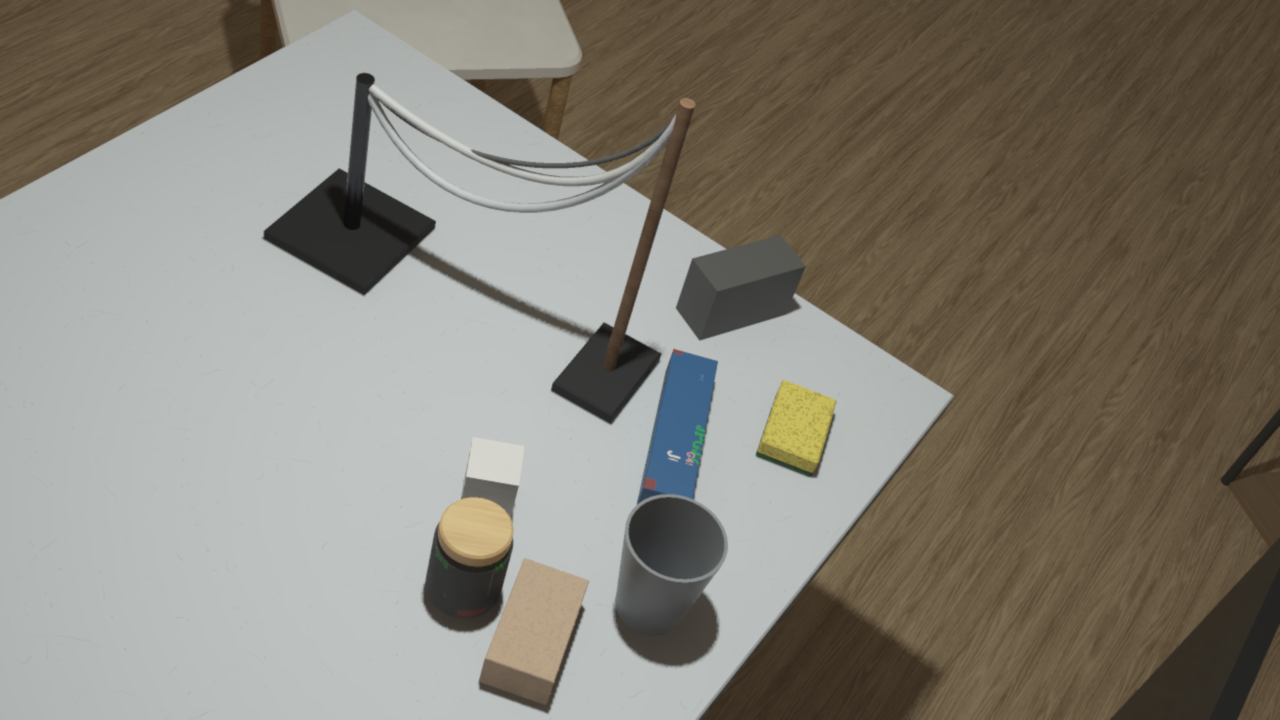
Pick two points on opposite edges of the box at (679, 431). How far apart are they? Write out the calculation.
Physical span ≈ 4.9 cm
Endpoints: (653, 426), (703, 437)
Apparent span = sqrt((703 - 653)^2 + (437 - 426)^2) = 51 px
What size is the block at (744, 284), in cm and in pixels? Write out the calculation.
Physical span ≈ 14.2 cm
Endpoints: (676, 305), (805, 266)
Apparent span = sqrt((805 - 676)^2 + (305 - 266)^2) = 135 px
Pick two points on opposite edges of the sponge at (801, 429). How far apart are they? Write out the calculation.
Physical span ≈ 5.9 cm
Endpoints: (768, 418), (825, 438)
Apparent span = sqrt((825 - 768)^2 + (438 - 418)^2) = 60 px
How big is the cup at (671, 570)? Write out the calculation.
Physical span ≈ 12.2 cm
Endpoints: (663, 633), (682, 496)
Apparent span = sqrt((682 - 663)^2 + (633 - 496)^2) = 138 px
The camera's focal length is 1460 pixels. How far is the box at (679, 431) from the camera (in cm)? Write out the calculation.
Distance = focal length * physical span / apparent span = 1460 * 4.9 / 51 = 140.3 cm
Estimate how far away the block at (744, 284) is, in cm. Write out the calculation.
Distance = focal length * physical span / apparent span = 1460 * 14.2 / 135 = 153.6 cm
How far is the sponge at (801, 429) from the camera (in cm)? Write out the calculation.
Distance = focal length * physical span / apparent span = 1460 * 5.9 / 60 = 143.6 cm
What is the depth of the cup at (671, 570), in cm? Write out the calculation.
Distance = focal length * physical span / apparent span = 1460 * 12.2 / 138 = 129.1 cm
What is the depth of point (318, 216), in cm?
151.4
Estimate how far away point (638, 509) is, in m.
1.24
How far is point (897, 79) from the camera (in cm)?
315.6
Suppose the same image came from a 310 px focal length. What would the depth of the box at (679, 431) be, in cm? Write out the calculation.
Distance = focal length * physical span / apparent span = 310 * 4.9 / 51 = 29.8 cm
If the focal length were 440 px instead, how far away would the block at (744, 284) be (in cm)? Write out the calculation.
Distance = focal length * physical span / apparent span = 440 * 14.2 / 135 = 46.3 cm
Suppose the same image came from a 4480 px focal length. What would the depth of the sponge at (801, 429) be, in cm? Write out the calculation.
Distance = focal length * physical span / apparent span = 4480 * 5.9 / 60 = 440.5 cm
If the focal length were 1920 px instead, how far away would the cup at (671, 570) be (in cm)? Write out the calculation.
Distance = focal length * physical span / apparent span = 1920 * 12.2 / 138 = 169.7 cm
